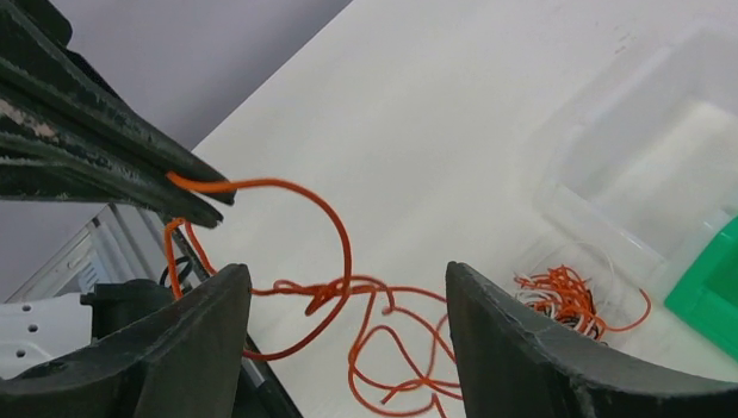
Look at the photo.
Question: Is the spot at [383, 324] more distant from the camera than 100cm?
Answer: Nope.

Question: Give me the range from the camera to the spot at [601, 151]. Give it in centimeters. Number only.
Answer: 42.0

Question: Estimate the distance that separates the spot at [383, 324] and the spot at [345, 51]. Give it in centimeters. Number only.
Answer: 35.3

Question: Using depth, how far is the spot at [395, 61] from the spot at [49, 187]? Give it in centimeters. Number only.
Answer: 49.9

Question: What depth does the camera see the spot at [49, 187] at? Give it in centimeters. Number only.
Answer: 14.3

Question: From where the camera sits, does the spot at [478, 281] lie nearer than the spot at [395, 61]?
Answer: Yep.

